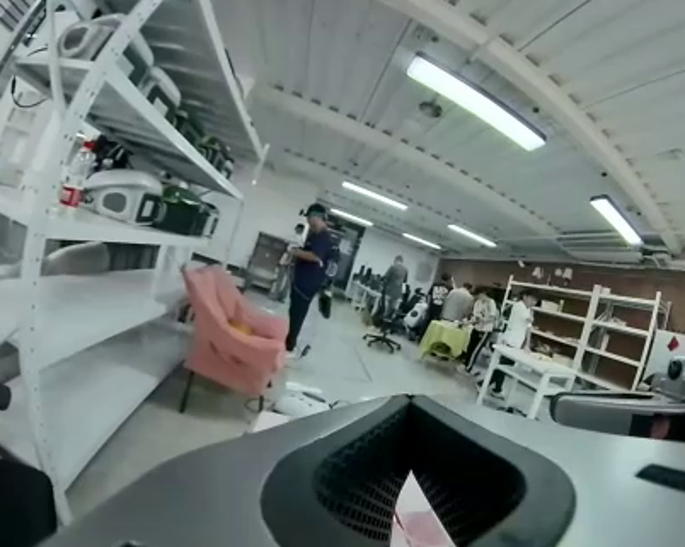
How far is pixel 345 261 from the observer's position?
560.0cm

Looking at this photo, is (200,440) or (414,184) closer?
(200,440)

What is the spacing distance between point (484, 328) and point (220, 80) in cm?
395.7

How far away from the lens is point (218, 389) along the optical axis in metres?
1.854

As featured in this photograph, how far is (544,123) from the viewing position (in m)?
1.617

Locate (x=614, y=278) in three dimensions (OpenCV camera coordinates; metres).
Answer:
(4.131, 0.110, 2.592)

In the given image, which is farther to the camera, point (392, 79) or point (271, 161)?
point (271, 161)

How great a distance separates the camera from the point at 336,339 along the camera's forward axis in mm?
3845

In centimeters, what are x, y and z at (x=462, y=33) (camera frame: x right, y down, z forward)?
(64.2, -149.5, 110.3)

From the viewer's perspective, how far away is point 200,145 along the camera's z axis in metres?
1.524

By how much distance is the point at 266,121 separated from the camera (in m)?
3.868

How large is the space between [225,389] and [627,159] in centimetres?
397.1

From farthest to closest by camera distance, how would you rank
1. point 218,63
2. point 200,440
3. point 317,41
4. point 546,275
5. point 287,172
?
point 287,172, point 546,275, point 317,41, point 200,440, point 218,63

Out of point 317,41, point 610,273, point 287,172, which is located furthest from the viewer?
point 287,172

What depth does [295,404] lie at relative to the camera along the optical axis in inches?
60.52

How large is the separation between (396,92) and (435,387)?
3.385 meters

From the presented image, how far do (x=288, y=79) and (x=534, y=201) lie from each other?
369.4 cm

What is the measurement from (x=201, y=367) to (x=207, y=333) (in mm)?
237

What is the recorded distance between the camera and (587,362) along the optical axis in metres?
2.678

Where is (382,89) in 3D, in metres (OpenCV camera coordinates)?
(0.321, -1.867, 2.256)

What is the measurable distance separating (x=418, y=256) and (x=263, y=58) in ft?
14.537

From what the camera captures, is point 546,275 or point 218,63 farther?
point 546,275

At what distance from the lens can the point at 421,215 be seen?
188.95 inches
